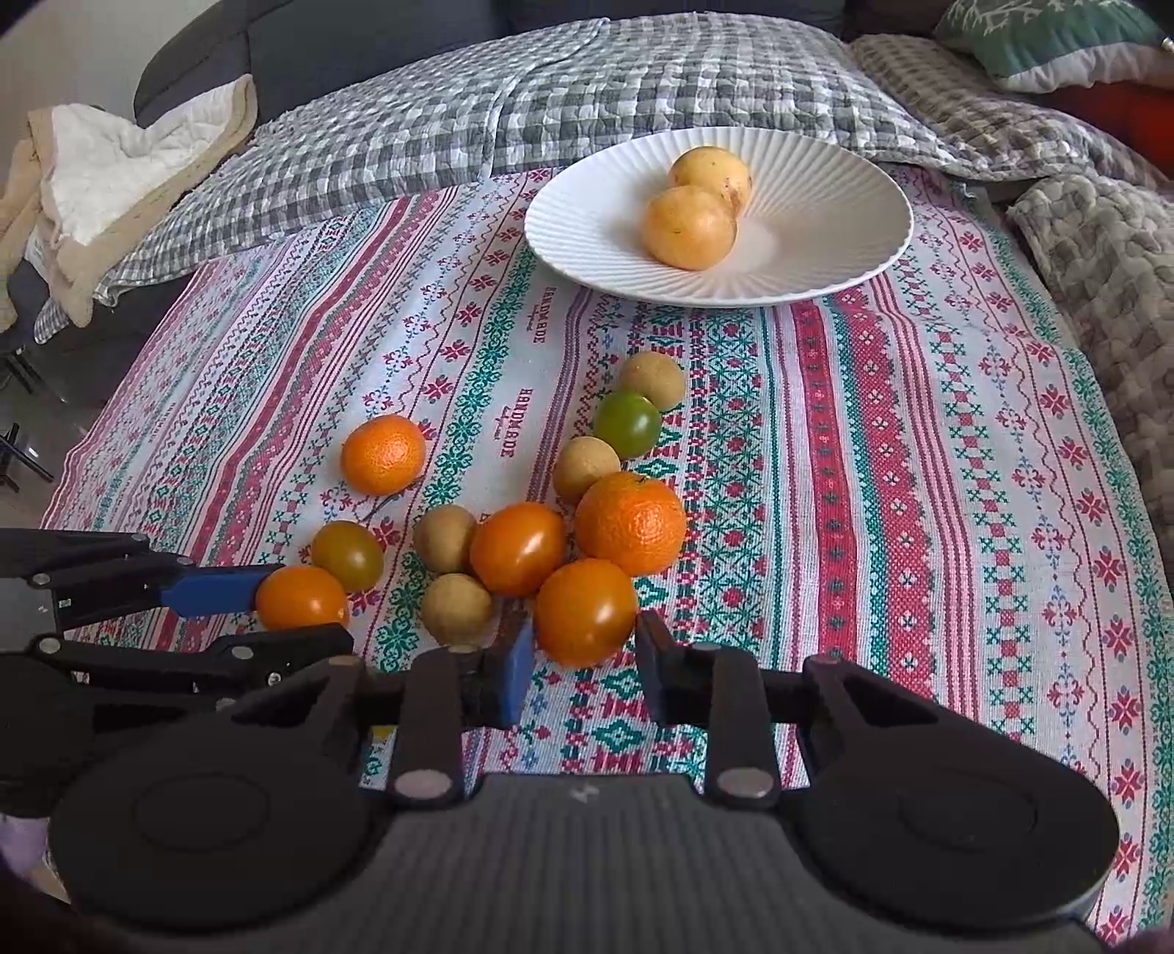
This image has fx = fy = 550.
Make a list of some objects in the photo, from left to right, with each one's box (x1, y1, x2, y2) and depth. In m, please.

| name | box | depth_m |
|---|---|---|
| patterned tablecloth | [46, 168, 1174, 939] | 0.187 |
| gray checkered quilt | [98, 14, 1156, 303] | 0.363 |
| green tomato | [310, 520, 383, 593] | 0.202 |
| yellow round fruit | [412, 504, 477, 574] | 0.194 |
| yellow round fruit | [420, 573, 494, 646] | 0.183 |
| white plate | [525, 127, 912, 307] | 0.259 |
| yellow round fruit | [552, 436, 621, 504] | 0.200 |
| green tomato | [594, 390, 662, 459] | 0.210 |
| yellow round fruit | [616, 352, 686, 412] | 0.219 |
| yellow round fruit | [641, 185, 737, 271] | 0.246 |
| yellow round fruit | [669, 146, 752, 217] | 0.264 |

